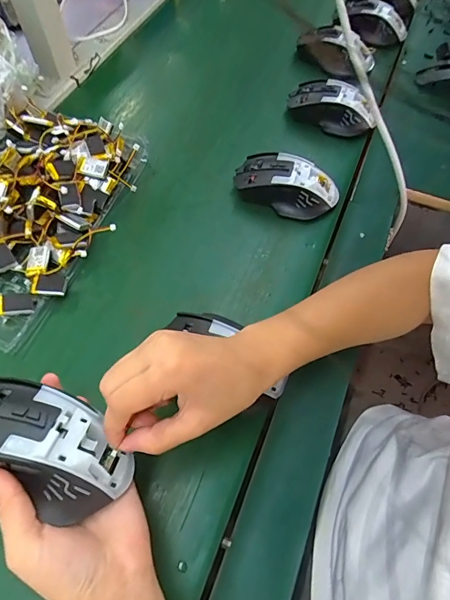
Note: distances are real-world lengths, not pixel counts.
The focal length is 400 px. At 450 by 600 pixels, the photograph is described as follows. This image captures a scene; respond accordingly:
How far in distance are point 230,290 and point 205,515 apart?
8.09 inches

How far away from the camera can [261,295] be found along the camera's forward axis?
1.320ft

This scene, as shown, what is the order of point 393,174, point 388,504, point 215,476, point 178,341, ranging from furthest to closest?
point 393,174, point 388,504, point 215,476, point 178,341

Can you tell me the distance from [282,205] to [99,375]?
0.866 ft

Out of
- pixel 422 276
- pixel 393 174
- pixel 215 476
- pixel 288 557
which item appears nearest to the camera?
pixel 288 557

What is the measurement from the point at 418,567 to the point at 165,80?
1.221m

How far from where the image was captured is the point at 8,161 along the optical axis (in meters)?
0.427

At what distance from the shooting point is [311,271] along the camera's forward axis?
0.424 metres

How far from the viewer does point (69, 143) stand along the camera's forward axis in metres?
0.445

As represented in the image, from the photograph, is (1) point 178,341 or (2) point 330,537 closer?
(1) point 178,341

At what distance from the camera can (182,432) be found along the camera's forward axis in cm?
25.1

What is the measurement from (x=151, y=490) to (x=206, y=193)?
0.318 metres

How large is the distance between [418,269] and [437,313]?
0.150 ft

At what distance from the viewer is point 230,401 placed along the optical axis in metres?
0.251

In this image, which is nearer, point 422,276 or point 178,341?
point 178,341

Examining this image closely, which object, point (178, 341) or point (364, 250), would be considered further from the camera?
point (364, 250)

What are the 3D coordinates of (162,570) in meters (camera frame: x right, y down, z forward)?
(-0.044, 0.191, 0.286)

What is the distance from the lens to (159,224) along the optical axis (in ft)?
1.478

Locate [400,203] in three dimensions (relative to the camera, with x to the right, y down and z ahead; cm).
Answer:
(21.0, -11.5, 48.2)

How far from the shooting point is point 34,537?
0.216 meters

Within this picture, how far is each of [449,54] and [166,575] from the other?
2.249 ft

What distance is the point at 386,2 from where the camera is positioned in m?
0.603

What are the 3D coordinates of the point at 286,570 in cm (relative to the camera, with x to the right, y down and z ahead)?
(4.2, 18.6, 27.8)
